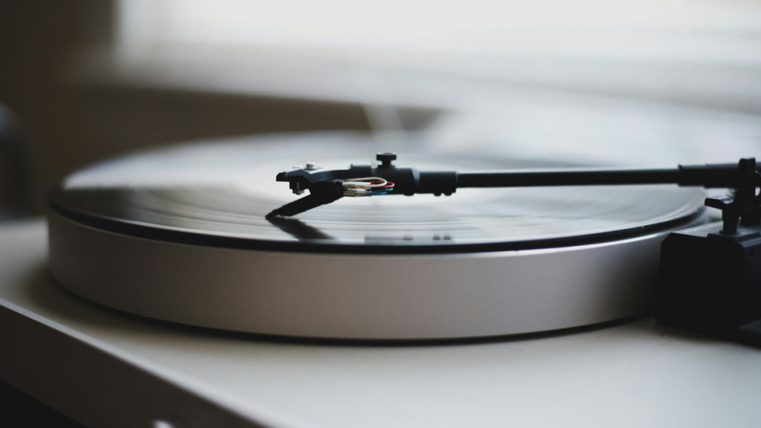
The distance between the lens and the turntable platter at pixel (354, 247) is 453 mm.
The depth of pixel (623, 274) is 485 mm.
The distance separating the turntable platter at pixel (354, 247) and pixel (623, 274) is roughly 130 mm.
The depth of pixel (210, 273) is 466 mm.
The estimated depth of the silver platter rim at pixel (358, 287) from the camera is 454 mm.
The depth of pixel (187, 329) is 484 mm.
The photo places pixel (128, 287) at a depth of 488 mm.
